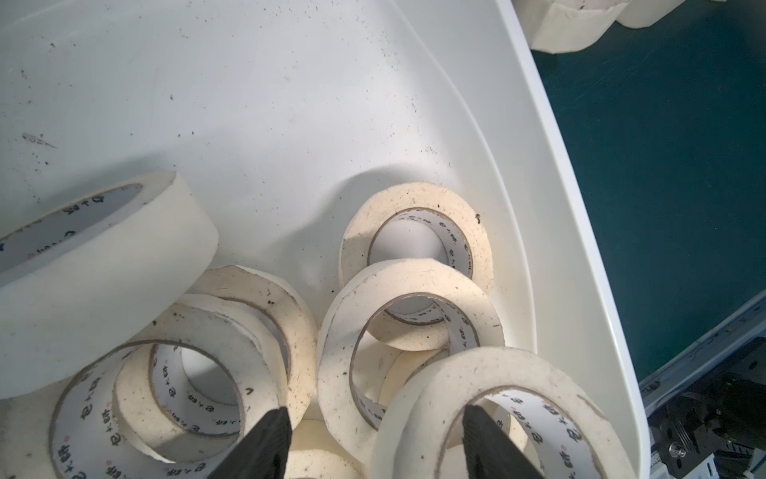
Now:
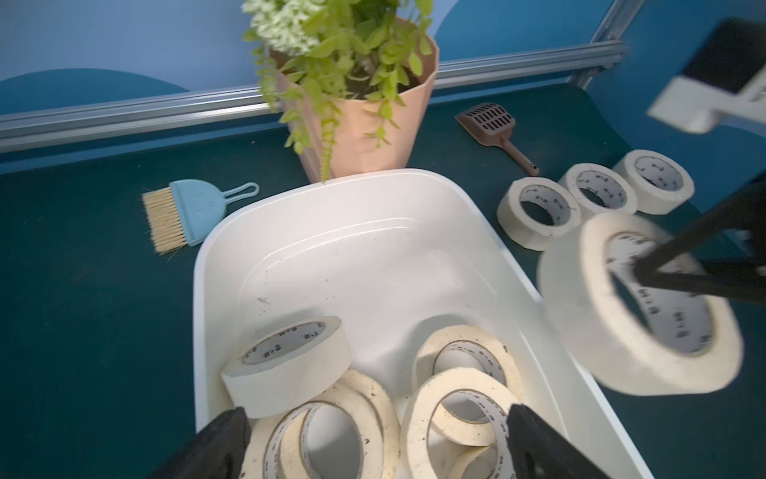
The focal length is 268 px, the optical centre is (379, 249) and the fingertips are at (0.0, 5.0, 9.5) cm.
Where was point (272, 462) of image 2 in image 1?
[95, 427]
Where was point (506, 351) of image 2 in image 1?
[478, 222]
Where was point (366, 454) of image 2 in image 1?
[249, 409]
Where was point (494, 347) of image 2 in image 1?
[462, 216]
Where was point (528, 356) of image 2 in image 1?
[509, 226]
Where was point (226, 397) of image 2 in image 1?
out of view
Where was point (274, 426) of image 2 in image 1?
[56, 396]
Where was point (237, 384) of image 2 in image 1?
out of view
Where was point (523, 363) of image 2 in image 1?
[500, 236]
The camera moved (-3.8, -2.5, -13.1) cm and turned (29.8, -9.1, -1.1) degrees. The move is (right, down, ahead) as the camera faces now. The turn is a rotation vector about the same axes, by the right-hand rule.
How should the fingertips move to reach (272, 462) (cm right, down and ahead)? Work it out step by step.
Match in image 1: (95, 427)
Lens distortion: small
Corrected for the turn = (95, 427) rotated by (-29.8, 9.1, 1.1) degrees = (16, 673)
Shift in x = 16 - 272 = -256 px
Pixels from centre = 16 - 379 = -363 px
Depth = (focal length * move right - pixels from centre * move ahead) / shift = (268 * (-3.8) - (-363) * (-13.1)) / (-256) = (-1018.4 - 4755.3) / (-256) = -5773.7 / (-256) = 22.6 cm
Right of the camera ~ -9.1 cm
Down from the camera ~ 16.7 cm
From the fingertips = (right, down, depth) - fingertips = (-9.1, 16.7, 22.6) - (0.0, 5.0, 9.5) = (-9.1, 11.7, 13.1) cm
Between the fingers? no
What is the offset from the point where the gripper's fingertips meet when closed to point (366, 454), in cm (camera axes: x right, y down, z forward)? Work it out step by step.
Match in image 1: (249, 409)
Lens distortion: small
Corrected for the turn = (249, 409) rotated by (-29.8, 9.1, 1.1) degrees = (224, 680)
Shift in y = 680 - 454 = 226 px
Pixels from centre = 680 - 249 = 431 px
Depth = (focal length * move down - pixels from centre * move ahead) / shift = (268 * (-2.5) - 431 * (-13.1)) / 226 = (-670 - (-5646.1)) / 226 = 4976.1 / 226 = 22.0 cm
Right of the camera ~ -1.0 cm
Down from the camera ~ 15.7 cm
From the fingertips = (right, down, depth) - fingertips = (-1.0, 15.7, 22.0) - (0.0, 5.0, 9.5) = (-1.0, 10.7, 12.5) cm
Between the fingers? no
